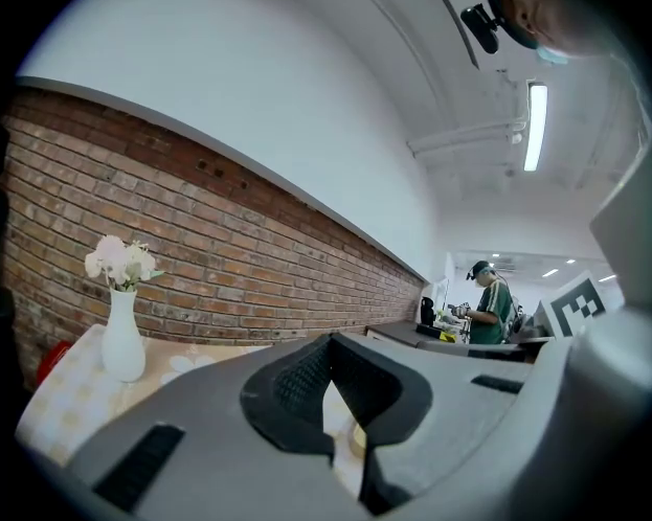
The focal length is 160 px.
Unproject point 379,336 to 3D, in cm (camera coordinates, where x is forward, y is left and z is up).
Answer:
(127.0, -46.5, -66.7)

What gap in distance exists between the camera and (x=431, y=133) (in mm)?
1460

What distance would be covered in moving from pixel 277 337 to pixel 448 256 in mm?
3282

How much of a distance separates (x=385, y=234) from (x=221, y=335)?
124.2cm

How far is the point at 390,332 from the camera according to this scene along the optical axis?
130.6cm

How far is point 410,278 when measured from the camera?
212.6cm

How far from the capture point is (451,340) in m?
1.215

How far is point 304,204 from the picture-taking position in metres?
0.837

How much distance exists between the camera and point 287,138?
0.582 metres

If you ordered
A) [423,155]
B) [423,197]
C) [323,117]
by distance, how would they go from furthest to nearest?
[423,197], [423,155], [323,117]

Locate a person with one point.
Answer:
(493,304)

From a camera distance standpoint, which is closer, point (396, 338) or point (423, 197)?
point (396, 338)

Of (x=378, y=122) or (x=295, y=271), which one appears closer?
(x=295, y=271)

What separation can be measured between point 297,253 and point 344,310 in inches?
23.23

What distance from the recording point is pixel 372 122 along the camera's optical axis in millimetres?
1001

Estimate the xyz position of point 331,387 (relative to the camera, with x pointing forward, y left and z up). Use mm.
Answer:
(420, -16, -400)

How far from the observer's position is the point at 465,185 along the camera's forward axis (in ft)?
6.693

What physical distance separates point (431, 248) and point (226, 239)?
2788 millimetres
